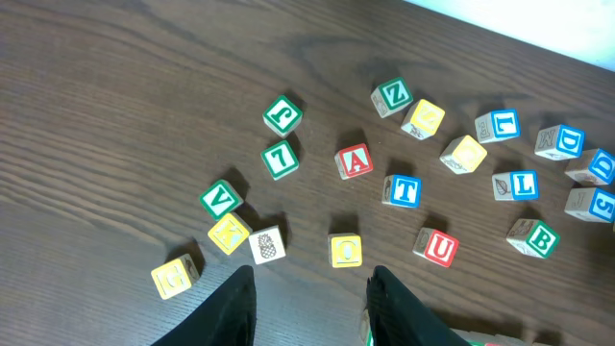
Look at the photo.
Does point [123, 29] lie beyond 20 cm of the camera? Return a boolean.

True

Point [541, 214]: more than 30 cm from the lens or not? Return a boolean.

True

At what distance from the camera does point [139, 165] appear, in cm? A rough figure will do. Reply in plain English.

The photo places point [139, 165] at a depth of 33 cm.

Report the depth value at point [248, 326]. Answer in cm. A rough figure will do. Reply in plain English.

Point [248, 326] sits 9 cm from the camera.

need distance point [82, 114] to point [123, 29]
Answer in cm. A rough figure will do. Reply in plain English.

The actual distance between point [82, 114] and point [123, 29] is close to 11 cm.

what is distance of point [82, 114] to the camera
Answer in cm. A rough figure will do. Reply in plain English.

The z-distance from the camera to point [82, 114] is 33 cm.

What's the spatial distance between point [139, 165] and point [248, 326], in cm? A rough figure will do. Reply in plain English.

A straight line from point [139, 165] to point [248, 326] would be 30 cm long.

